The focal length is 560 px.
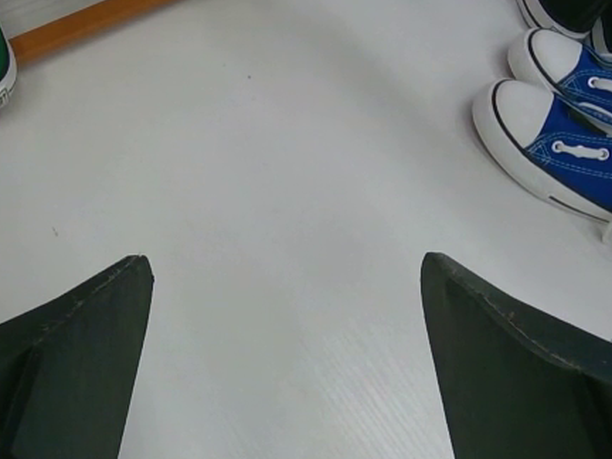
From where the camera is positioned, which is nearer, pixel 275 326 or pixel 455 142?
pixel 275 326

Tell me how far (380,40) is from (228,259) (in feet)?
0.886

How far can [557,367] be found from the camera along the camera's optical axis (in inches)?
3.04

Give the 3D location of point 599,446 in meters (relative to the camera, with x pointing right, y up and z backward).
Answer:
(0.034, -0.025, -0.066)

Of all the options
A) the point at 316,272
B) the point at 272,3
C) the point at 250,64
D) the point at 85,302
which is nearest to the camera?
the point at 85,302

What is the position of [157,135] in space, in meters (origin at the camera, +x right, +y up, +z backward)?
(-0.114, 0.072, -0.416)

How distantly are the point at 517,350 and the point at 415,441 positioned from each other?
11.93 inches

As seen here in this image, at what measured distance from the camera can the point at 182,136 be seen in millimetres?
421

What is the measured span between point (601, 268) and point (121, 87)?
0.415 metres

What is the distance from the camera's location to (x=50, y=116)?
400 mm

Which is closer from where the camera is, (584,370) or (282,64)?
(584,370)

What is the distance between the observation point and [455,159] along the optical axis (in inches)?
18.75

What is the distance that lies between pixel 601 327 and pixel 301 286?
0.238 meters

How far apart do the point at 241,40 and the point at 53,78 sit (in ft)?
0.529

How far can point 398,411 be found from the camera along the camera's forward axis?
0.371m

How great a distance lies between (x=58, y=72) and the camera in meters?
0.419

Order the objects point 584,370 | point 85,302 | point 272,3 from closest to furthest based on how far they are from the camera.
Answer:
point 584,370 → point 85,302 → point 272,3

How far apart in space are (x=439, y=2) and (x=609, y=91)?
18.7 cm

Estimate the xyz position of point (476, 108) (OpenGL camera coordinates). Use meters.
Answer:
(0.148, 0.106, -0.482)

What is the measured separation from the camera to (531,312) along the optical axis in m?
0.103

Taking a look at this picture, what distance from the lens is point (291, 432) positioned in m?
0.349

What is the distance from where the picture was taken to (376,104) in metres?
0.482

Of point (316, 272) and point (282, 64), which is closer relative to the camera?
point (316, 272)
